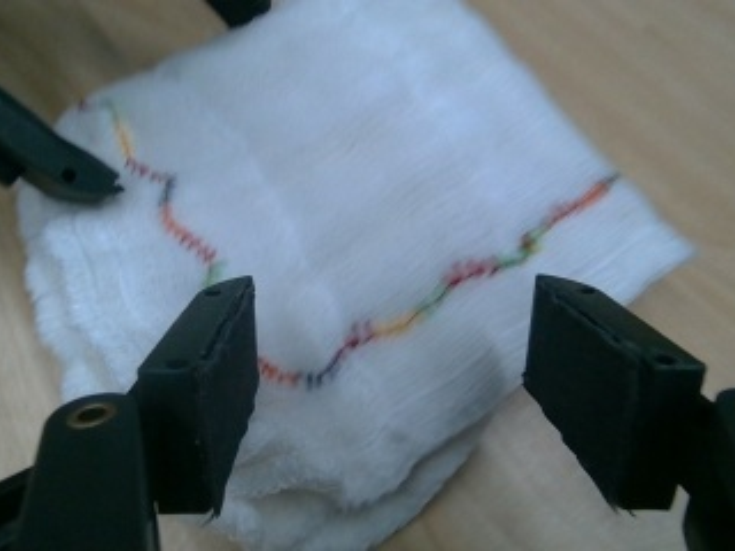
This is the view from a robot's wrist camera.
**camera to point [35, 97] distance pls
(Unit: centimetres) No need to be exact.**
17

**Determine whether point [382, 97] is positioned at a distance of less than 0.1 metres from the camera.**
no

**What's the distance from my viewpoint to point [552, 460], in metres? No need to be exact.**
0.13

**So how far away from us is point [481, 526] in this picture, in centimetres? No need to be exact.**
12

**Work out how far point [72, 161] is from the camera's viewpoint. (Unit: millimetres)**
118

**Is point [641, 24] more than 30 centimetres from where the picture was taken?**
no

